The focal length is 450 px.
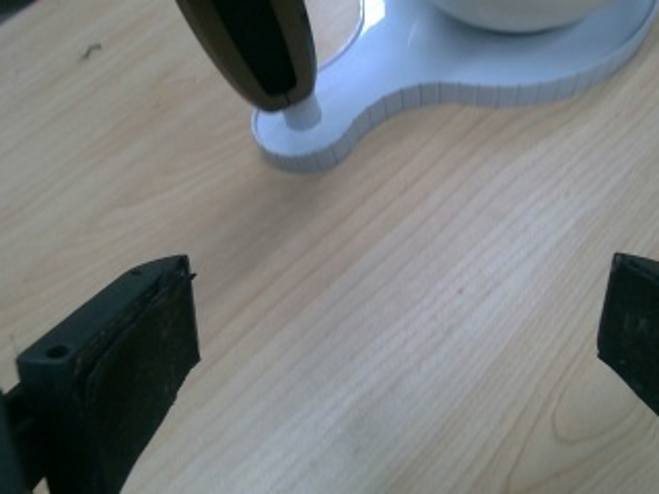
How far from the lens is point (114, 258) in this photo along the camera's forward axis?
0.800 ft

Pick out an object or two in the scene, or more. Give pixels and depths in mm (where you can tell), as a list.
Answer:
- white bowl [517, 11]
- white stand [447, 87]: 236 mm

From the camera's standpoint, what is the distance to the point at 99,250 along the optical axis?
248 mm

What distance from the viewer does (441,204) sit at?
0.217 m

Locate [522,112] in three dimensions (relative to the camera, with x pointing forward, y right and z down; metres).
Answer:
(0.231, 0.102, -0.071)

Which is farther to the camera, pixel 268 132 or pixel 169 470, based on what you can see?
pixel 268 132

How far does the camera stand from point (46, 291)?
243 mm

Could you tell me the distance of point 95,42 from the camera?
1.084 feet

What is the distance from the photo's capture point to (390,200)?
0.224m

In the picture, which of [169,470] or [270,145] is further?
[270,145]

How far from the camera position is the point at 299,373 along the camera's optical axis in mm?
197

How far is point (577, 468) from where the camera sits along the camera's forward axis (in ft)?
0.522

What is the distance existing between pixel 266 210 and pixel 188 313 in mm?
151

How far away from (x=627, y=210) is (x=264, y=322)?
17.4 centimetres

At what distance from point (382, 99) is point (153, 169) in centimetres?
13.8

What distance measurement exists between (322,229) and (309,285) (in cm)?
3.0

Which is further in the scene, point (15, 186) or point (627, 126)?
point (15, 186)

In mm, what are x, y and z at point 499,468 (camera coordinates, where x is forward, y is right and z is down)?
(165, 64, 84)
